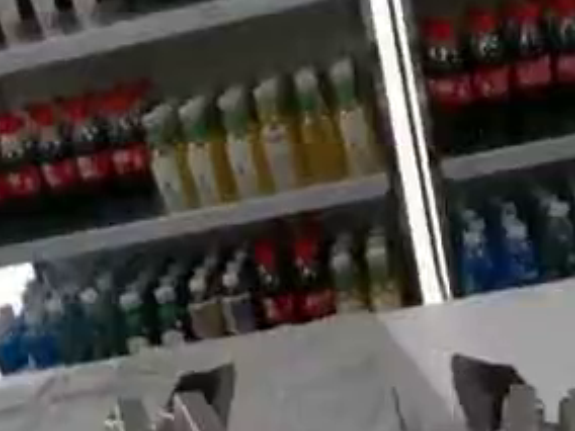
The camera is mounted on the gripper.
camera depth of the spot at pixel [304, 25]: 1.5 meters
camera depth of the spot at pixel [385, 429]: 0.4 meters
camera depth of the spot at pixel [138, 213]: 1.3 meters
